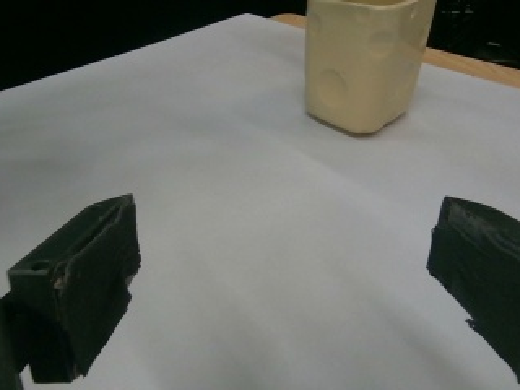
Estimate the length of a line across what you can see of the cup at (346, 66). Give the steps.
Real size ≈ 9.5 cm
Endpoints: (306, 66), (420, 66)
Size in the image = 420 − 306 = 114 px
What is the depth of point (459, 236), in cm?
8.3
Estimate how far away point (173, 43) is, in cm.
53.1
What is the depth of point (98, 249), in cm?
7.3
